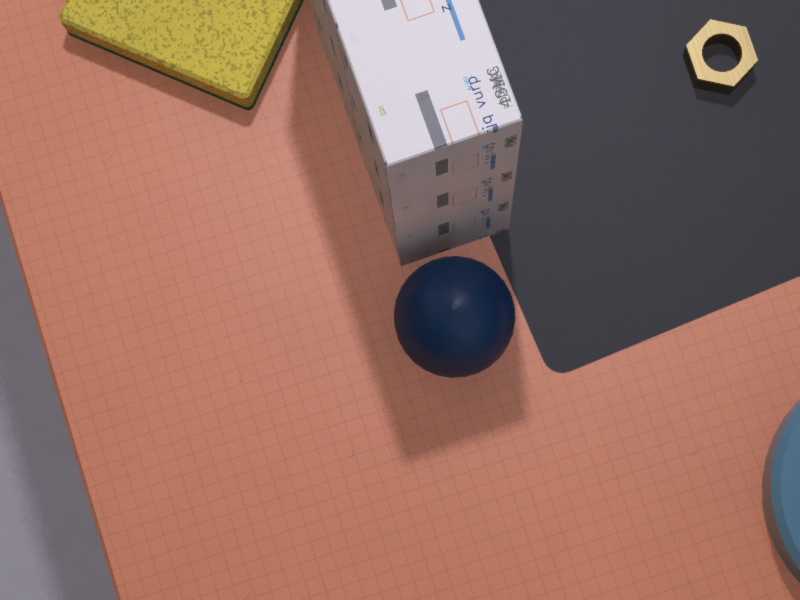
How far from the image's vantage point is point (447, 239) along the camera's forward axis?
94.7 centimetres

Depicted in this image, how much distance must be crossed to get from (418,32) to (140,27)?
0.806ft

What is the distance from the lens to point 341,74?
0.889m

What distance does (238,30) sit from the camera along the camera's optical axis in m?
0.972

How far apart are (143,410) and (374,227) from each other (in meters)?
0.150

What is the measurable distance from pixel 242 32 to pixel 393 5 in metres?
0.211

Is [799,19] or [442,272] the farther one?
[799,19]

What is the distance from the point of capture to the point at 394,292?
3.187 feet

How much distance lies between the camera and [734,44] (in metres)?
0.979

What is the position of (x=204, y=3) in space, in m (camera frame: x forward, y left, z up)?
(0.975, 0.100, 0.151)

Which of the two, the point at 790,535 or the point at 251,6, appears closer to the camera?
the point at 790,535

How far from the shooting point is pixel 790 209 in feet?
3.191

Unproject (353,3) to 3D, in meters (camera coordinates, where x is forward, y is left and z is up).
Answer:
(0.777, 0.019, 0.121)

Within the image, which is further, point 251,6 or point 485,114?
point 251,6

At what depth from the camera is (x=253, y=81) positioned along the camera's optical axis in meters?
0.968

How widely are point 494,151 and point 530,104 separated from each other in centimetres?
19.0

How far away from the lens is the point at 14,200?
986 millimetres
